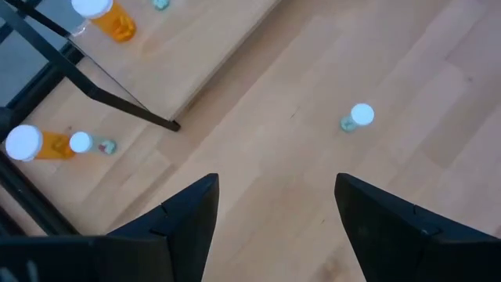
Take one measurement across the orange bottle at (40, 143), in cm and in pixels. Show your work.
True size ≈ 3.8 cm
Edges: (40, 130), (40, 158)
Size in pixels = 158 - 130 = 28 px
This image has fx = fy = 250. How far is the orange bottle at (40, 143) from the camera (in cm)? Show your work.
Distance from the camera = focal length · true size / size in pixels = 250 · 3.8 / 28 = 33.9 cm
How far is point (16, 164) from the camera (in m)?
0.387
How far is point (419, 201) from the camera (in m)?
0.341
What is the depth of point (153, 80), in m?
0.342
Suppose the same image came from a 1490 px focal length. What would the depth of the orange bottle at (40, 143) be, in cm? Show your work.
Distance from the camera = focal length · true size / size in pixels = 1490 · 3.8 / 28 = 202.2 cm
